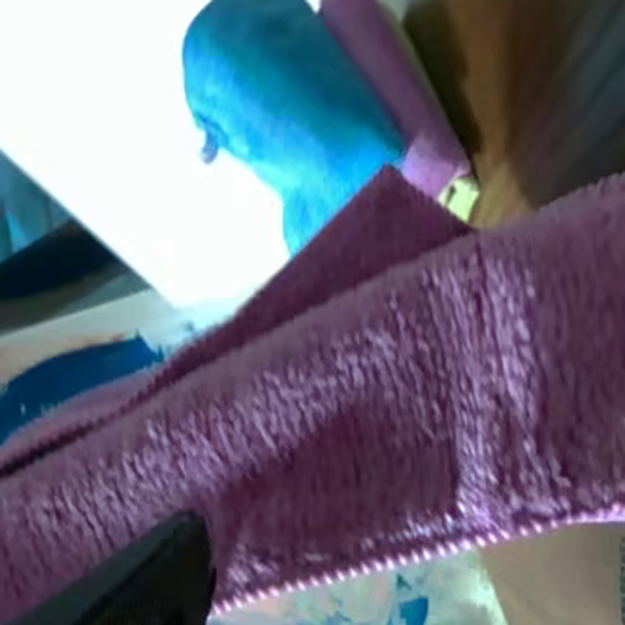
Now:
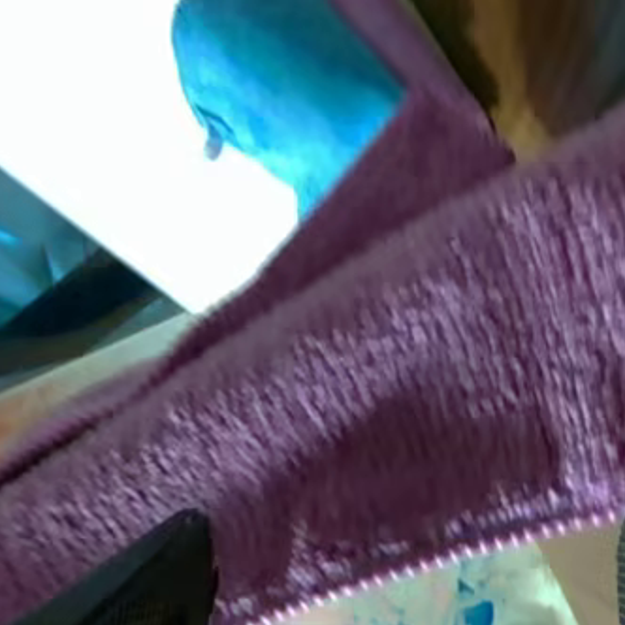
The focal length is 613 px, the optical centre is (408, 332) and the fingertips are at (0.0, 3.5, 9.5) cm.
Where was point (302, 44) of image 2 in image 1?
[306, 77]
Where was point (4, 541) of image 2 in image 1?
[2, 528]
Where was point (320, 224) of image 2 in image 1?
[293, 275]
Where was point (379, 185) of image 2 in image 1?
[345, 246]
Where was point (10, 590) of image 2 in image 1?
[3, 570]
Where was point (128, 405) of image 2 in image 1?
[116, 418]
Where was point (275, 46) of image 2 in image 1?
[282, 76]
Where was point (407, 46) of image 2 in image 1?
[404, 90]
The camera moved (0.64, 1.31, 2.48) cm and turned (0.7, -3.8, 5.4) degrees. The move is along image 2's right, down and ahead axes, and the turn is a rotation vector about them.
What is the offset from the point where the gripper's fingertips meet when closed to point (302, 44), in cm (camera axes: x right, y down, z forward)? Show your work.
Match in image 1: (306, 77)
Lens distortion: small
Corrected for the turn = (306, 77) rotated by (-0.7, 3.8, -5.4) degrees = (325, 97)
Shift in y = 97 - 44 = 53 px
Pixels from centre = 97 - 332 = -235 px
Depth = (focal length × move down - pixels from centre × move ahead) / shift = (613 × 1.31 - (-235) × 2.48) / 53 = (803.03 - (-582.8)) / 53 = 1385.83 / 53 = 26.1 cm
Right of the camera = (x - centre x) × depth / focal length = (302 - 408) × 26.1 / 613 = -4.5 cm
Down from the camera = (y - centre y) × depth / focal length = (44 - 332) × 26.1 / 613 = -12.3 cm
Offset = (right, down, depth) - fingertips = (-4.5, -12.3, 26.1) - (0.0, 3.5, 9.5) = (-4.5, -15.8, 16.6) cm
Between the fingers? no
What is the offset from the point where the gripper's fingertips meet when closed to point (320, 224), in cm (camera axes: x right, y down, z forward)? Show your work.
Match in image 1: (293, 275)
Lens distortion: small
Corrected for the turn = (293, 275) rotated by (-0.7, 3.8, -5.4) degrees = (330, 292)
Shift in y = 292 - 224 = 68 px
Pixels from centre = 292 - 332 = -40 px
Depth = (focal length × move down - pixels from centre × move ahead) / shift = (613 × 1.31 - (-40) × 2.48) / 68 = (803.03 - (-99.2)) / 68 = 902.23 / 68 = 13.3 cm
Right of the camera = (x - centre x) × depth / focal length = (320 - 408) × 13.3 / 613 = -1.9 cm
Down from the camera = (y - centre y) × depth / focal length = (224 - 332) × 13.3 / 613 = -2.3 cm
Offset = (right, down, depth) - fingertips = (-1.9, -2.3, 13.3) - (0.0, 3.5, 9.5) = (-1.9, -5.8, 3.8) cm
Between the fingers? no
